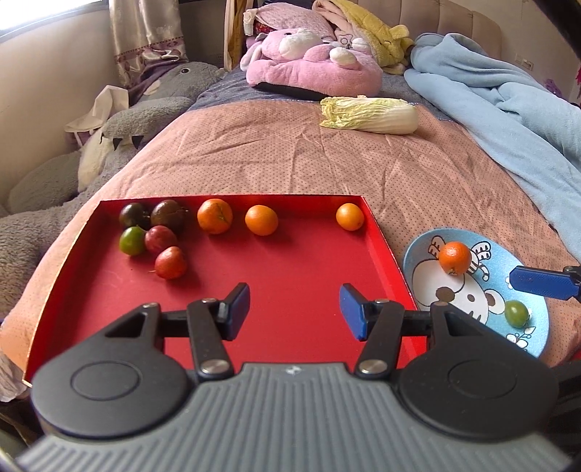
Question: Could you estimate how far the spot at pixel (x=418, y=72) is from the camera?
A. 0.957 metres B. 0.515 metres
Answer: A

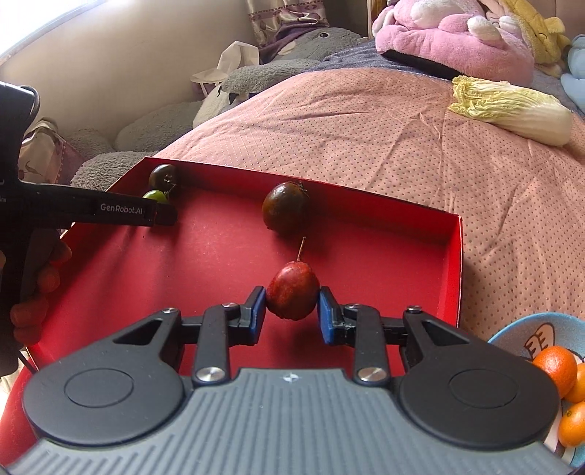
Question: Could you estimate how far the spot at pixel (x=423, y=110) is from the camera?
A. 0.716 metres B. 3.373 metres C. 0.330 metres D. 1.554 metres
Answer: C

